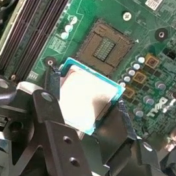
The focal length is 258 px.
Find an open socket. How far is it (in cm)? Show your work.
Location: (106, 42)
Endpoints: (87, 37), (122, 60)
Span in pixels = √((122 - 87)² + (60 - 37)²) = 42 px
Actual span ≈ 4.0 cm
Depth = focal length · actual span / span in pixels = 258 · 4.0 / 42 = 24.6 cm
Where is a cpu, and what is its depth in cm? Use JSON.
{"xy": [87, 100], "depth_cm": 14.8}
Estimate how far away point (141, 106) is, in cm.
27.2
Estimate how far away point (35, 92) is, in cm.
11.3
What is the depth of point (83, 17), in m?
0.228
